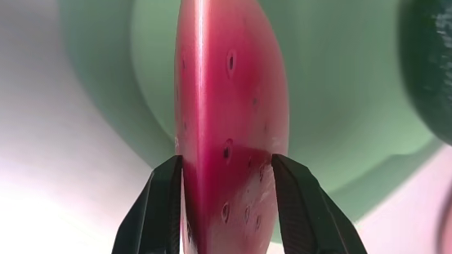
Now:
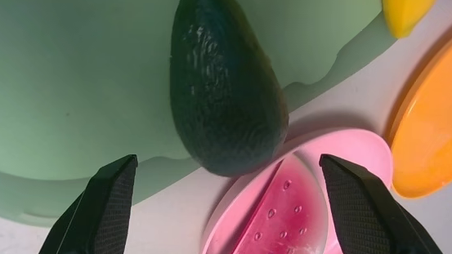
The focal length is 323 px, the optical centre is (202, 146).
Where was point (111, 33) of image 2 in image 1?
[331, 56]
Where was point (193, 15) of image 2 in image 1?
[437, 9]
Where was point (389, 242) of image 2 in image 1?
on the gripper
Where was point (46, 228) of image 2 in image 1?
hidden
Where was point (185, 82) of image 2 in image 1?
[439, 76]
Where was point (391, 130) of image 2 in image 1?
out of view
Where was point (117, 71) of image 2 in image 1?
[340, 89]
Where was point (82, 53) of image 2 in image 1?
[310, 82]
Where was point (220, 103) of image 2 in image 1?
out of view
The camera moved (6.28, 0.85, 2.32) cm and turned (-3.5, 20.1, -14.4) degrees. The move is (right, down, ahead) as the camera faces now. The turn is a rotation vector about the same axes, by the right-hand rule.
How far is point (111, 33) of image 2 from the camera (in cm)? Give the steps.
In image 1: (331, 56)
Lens distortion: small
Without the rotation = (331, 56) rotated by (3.5, -20.1, 14.4) degrees = (233, 62)
Disparity in x = 233 - 111 = 122 px
Pixels from centre = 233 - 202 = 31 px
Depth = (focal length · move right - pixels from centre · move ahead) / disparity = (323 · 6.28 - 31 · 2.32) / 122 = (2028.44 - 71.92) / 122 = 1956.52 / 122 = 16.0 cm
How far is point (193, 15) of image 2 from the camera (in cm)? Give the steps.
In image 1: (437, 9)
Lens distortion: small
Without the rotation = (437, 9) rotated by (3.5, -20.1, 14.4) degrees = (321, 52)
Disparity in x = 321 - 193 = 128 px
Pixels from centre = 321 - 202 = 119 px
Depth = (focal length · move right - pixels from centre · move ahead) / disparity = (323 · 6.28 - 119 · 2.32) / 128 = (2028.44 - 276.08) / 128 = 1752.36 / 128 = 13.7 cm
